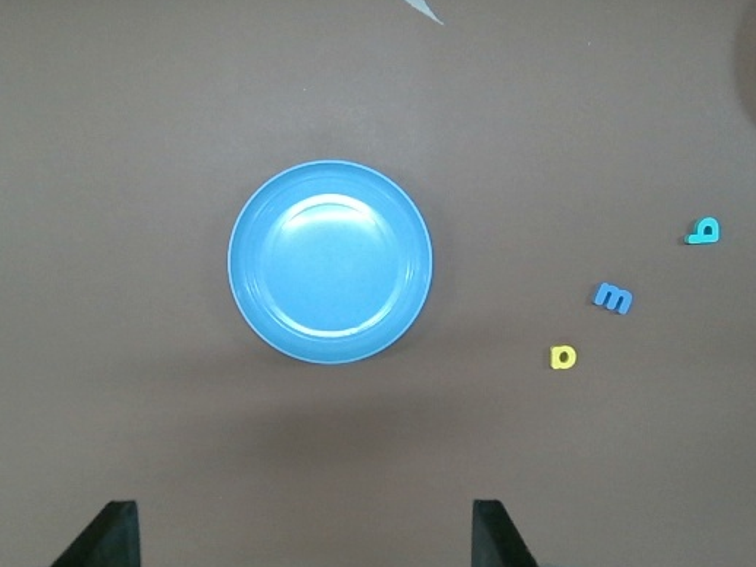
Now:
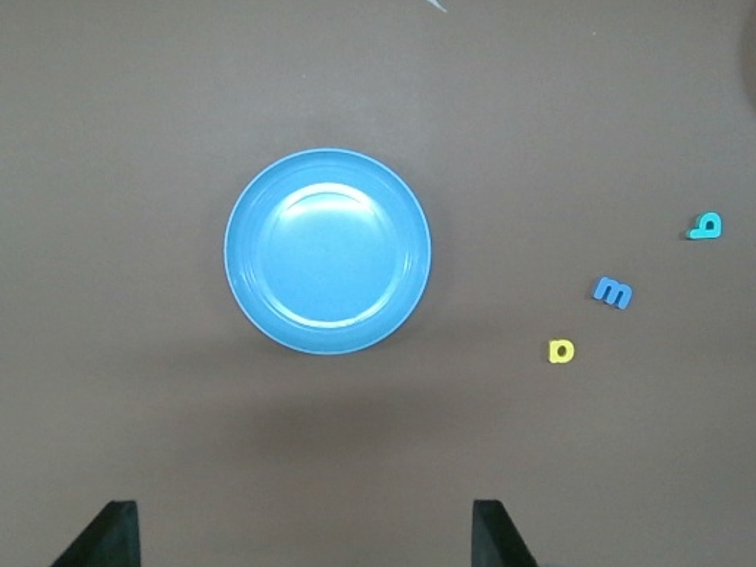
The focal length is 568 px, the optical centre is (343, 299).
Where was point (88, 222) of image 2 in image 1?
[93, 235]
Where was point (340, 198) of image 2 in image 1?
[342, 209]
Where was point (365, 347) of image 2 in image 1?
[368, 356]
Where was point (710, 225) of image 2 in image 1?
[707, 230]
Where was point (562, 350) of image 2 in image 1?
[564, 356]
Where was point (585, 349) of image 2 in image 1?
[587, 354]
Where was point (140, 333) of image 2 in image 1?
[146, 344]
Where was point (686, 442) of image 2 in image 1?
[689, 446]
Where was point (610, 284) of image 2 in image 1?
[611, 290]
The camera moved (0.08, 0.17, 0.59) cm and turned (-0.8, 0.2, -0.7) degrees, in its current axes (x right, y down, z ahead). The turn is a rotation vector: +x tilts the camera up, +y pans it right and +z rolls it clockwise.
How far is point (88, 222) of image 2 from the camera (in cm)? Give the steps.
Match in image 1: (93, 235)
Lens distortion: small
Without the rotation = (93, 235) rotated by (0.8, -0.2, 0.7) degrees = (91, 224)
Parallax in x = 91 − 88 = 3 px, too small to triangulate
Estimated depth ≈ 55.4 cm
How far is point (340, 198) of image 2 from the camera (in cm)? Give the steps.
Match in image 1: (342, 209)
Lens distortion: small
Without the rotation = (342, 209) rotated by (0.8, -0.2, 0.7) degrees = (341, 201)
Parallax in y = 201 − 198 = 3 px, too small to triangulate
Estimated depth ≈ 55.0 cm
